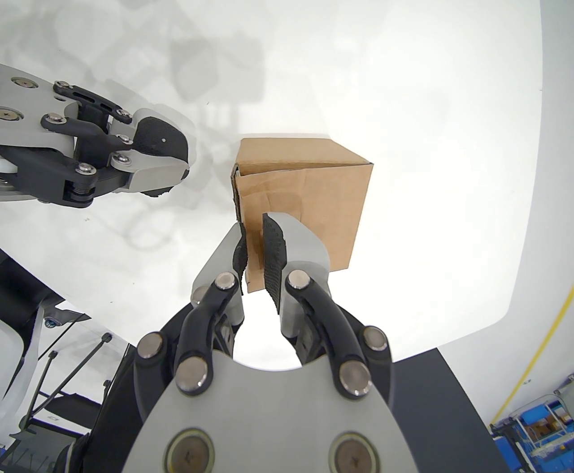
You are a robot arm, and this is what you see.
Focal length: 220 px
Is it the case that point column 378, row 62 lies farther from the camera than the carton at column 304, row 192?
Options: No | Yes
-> Yes
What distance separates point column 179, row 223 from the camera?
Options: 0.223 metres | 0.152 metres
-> 0.223 metres
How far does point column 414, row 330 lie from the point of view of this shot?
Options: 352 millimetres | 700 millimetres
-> 352 millimetres
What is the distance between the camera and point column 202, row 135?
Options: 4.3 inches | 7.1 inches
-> 7.1 inches
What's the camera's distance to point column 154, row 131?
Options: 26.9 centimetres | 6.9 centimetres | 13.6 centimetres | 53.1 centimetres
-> 13.6 centimetres
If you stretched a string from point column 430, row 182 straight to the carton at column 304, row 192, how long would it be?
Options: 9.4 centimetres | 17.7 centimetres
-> 17.7 centimetres
